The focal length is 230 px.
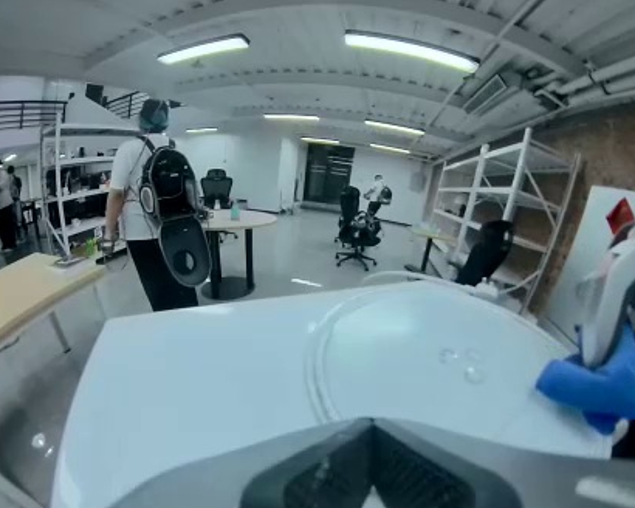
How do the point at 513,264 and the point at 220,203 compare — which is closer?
the point at 513,264

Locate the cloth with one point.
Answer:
(598, 384)

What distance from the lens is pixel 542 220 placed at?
171.4 cm

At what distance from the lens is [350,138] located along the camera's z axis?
197.92 inches

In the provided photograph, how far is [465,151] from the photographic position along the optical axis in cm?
407.6

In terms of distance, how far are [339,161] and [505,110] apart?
351.6 cm

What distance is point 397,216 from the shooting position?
510.5 centimetres

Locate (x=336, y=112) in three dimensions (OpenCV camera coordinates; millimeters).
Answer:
(321, -3022, 4739)

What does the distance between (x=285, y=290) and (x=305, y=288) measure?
0.726 ft

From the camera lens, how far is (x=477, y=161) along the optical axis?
2597mm

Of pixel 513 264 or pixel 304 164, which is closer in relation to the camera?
pixel 513 264

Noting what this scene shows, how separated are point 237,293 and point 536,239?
10.311 feet

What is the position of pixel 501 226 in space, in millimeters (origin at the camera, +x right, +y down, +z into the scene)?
(1064, -209, 1132)

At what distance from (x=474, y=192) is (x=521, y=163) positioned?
968 mm

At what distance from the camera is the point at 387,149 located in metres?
4.871

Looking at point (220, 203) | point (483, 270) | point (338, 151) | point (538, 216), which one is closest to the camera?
point (483, 270)

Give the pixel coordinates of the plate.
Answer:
[429, 336]

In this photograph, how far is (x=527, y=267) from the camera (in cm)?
179.1

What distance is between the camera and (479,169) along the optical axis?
2338 mm
